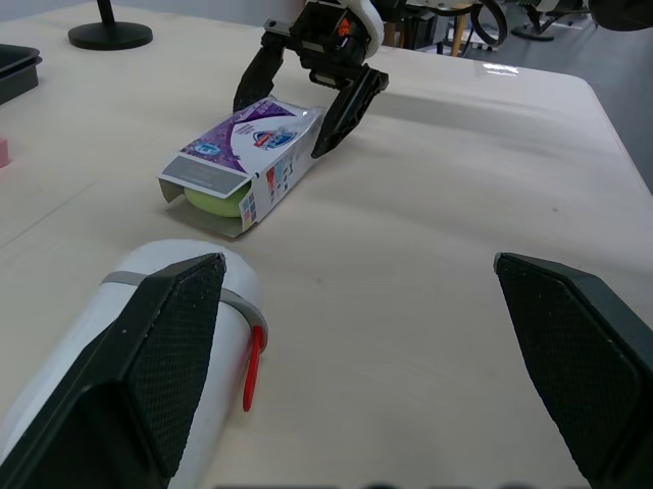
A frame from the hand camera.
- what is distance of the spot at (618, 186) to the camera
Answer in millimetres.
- 319 millimetres.
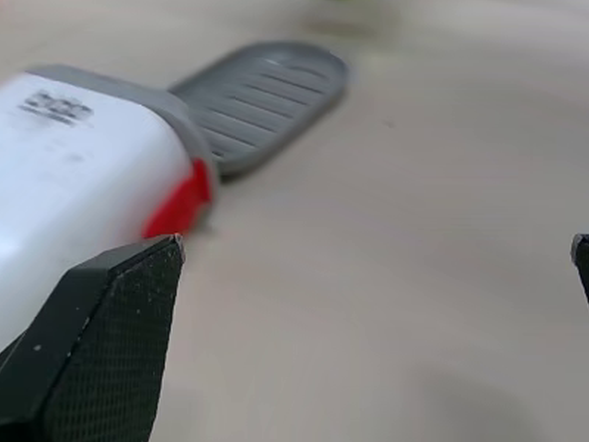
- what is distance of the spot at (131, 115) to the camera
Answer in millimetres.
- 158 millimetres.
